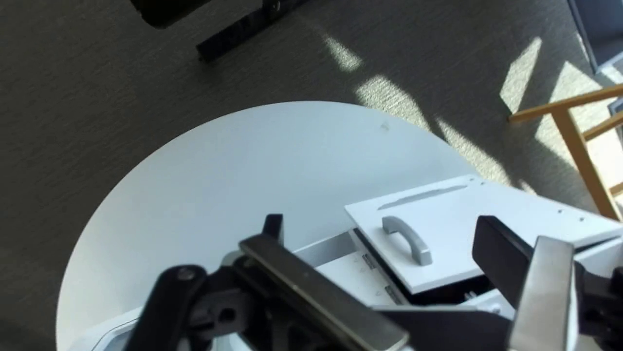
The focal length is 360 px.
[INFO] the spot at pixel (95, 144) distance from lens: 1.26 m
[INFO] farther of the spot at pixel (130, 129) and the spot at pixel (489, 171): the spot at pixel (489, 171)
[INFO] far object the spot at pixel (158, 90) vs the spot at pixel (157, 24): the spot at pixel (158, 90)
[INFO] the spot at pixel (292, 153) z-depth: 0.65 m
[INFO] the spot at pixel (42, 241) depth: 1.31 m
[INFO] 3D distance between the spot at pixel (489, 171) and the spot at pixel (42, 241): 1.75 m
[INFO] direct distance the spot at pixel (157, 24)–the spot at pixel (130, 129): 0.91 m
